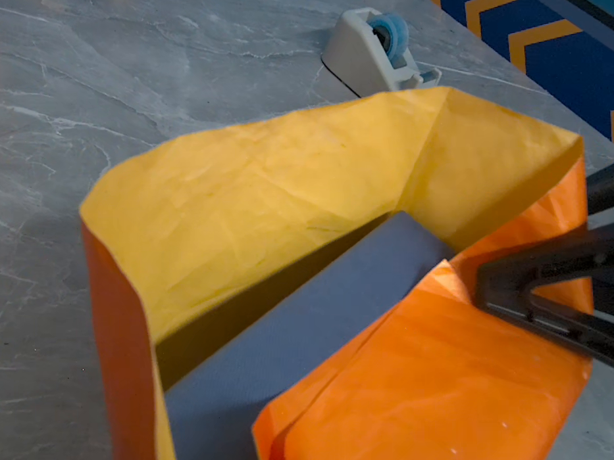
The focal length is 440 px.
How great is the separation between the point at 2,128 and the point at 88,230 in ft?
0.910

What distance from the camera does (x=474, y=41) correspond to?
2.061 feet

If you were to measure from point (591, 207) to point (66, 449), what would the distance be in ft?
0.774

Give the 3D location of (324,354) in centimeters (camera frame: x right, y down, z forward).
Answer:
(0.4, 3.3, 12.2)

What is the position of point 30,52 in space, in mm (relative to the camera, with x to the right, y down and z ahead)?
(-233, -139, 356)

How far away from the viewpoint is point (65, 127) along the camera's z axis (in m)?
0.318

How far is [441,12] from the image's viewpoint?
658 mm

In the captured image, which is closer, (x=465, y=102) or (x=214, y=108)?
(x=465, y=102)

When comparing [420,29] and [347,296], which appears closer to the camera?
[347,296]

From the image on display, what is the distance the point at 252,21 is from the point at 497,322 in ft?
1.437

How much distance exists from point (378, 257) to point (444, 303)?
0.025 m

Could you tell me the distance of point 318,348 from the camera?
123 millimetres

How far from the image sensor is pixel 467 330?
14.5cm

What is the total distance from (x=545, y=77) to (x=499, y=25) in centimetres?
9.8

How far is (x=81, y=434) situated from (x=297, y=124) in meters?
0.174

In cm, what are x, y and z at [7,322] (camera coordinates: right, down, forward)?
(-16.3, 4.7, 21.9)

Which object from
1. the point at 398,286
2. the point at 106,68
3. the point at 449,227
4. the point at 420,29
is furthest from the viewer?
the point at 420,29

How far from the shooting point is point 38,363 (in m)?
0.212

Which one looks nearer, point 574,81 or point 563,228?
point 563,228

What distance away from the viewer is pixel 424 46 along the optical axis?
0.580 metres

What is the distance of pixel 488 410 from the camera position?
0.124 m

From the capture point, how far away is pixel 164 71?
0.395 meters

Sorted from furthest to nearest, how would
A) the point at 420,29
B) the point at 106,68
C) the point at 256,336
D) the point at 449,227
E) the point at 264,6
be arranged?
the point at 420,29, the point at 264,6, the point at 106,68, the point at 449,227, the point at 256,336
